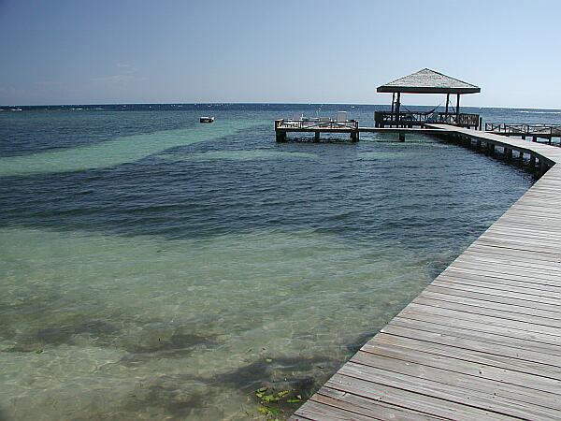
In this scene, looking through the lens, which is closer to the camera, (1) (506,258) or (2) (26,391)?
(2) (26,391)

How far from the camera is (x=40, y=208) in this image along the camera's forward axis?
12.7 meters

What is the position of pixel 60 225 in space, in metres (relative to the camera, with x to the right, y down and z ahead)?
(-4.97, 0.33, 10.87)

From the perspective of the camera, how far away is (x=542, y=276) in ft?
16.8

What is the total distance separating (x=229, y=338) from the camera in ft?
17.9

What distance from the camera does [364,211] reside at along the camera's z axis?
11.7 m

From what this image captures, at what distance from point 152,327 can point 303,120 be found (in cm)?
2650

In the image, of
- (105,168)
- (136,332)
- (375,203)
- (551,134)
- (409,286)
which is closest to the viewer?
(136,332)

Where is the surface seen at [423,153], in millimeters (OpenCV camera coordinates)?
(7397, -2934, 24969)

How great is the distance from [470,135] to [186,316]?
23.3 metres

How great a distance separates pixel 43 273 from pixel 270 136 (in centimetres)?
3205

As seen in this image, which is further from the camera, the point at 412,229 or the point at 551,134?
the point at 551,134

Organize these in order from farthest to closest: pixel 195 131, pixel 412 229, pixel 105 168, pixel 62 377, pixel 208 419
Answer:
1. pixel 195 131
2. pixel 105 168
3. pixel 412 229
4. pixel 62 377
5. pixel 208 419

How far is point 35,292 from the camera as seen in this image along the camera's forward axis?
6895mm

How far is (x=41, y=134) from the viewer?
45.3 m

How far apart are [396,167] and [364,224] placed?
9.98m

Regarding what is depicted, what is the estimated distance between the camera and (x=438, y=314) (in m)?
4.19

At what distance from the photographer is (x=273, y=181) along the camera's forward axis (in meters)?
16.6

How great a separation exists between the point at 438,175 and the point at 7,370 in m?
15.8

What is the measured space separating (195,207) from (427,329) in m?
9.23

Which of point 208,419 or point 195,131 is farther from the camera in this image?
point 195,131

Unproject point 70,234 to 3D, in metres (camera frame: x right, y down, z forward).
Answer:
(-4.36, 0.49, 9.99)

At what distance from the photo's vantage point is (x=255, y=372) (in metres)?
4.72
